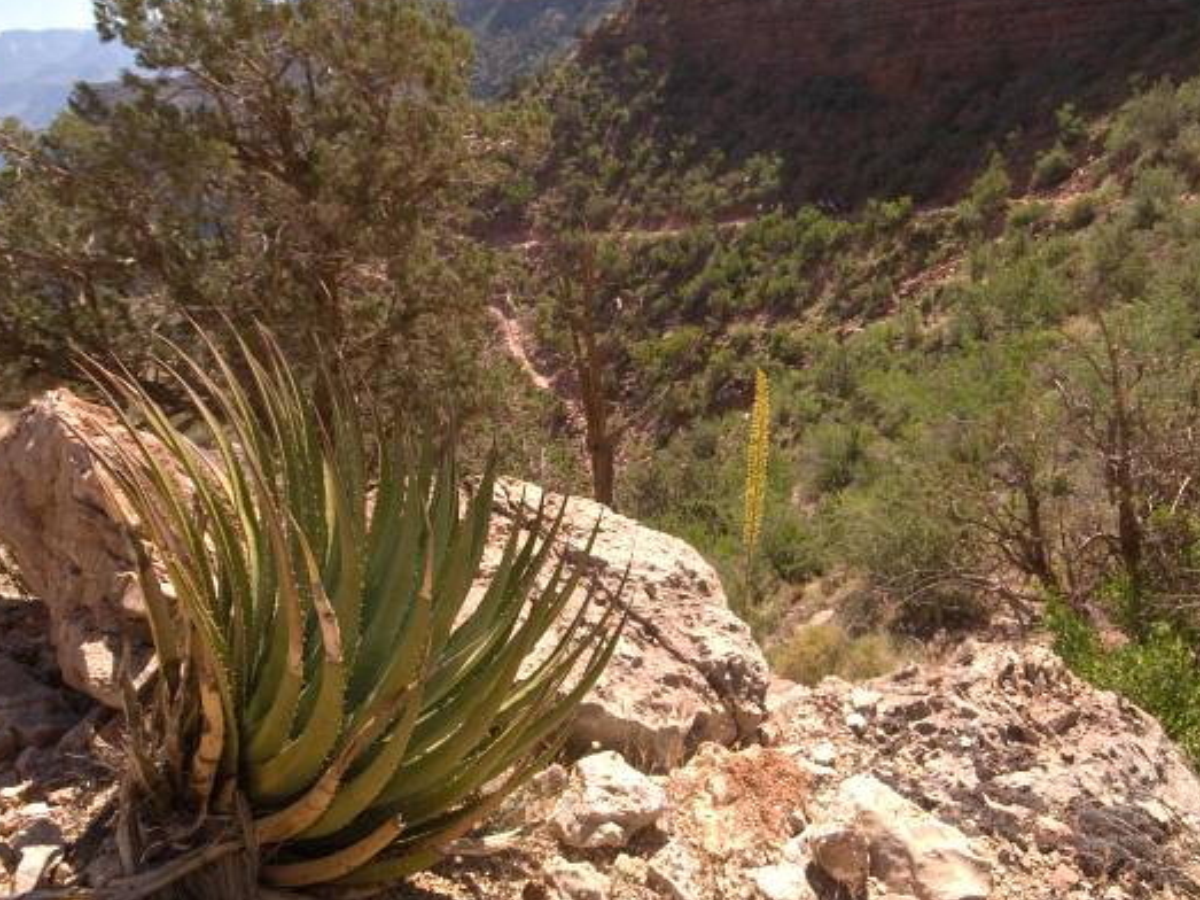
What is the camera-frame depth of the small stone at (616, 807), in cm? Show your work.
Edges: (552, 810), (666, 810)
Real span parallel to the image plane ≈ 27.9 cm
Span in the image = 666 − 552 = 114 px
Focal length ≈ 940 px
Distance = focal length × real span / span in the image = 940 × 27.9 / 114 = 230.1 cm
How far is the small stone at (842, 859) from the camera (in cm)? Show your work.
Edges: (848, 826), (848, 893)
Real span parallel to the image plane ≈ 15.7 cm
Span in the image = 893 − 826 = 67 px
Distance = focal length × real span / span in the image = 940 × 15.7 / 67 = 220.3 cm
